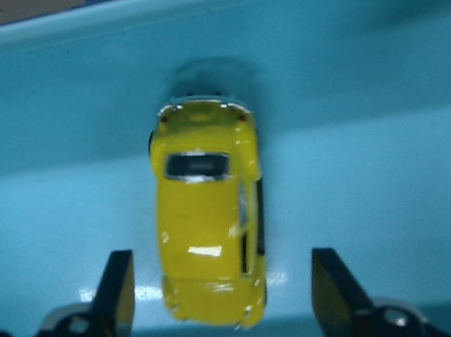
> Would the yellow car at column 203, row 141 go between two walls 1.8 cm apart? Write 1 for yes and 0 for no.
0
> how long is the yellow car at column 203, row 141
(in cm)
9.7 cm
